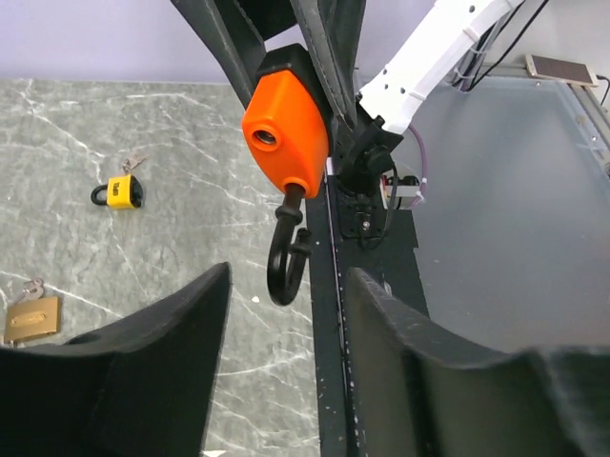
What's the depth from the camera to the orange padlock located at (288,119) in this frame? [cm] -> That's 12.7 centimeters.
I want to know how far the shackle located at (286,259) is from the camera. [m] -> About 0.130 meters.
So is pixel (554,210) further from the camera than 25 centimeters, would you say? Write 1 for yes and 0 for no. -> 1
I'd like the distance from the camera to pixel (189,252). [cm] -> 51.4 centimeters.
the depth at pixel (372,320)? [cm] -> Depth: 10.4 centimeters.
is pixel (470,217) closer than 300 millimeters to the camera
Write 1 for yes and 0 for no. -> 0
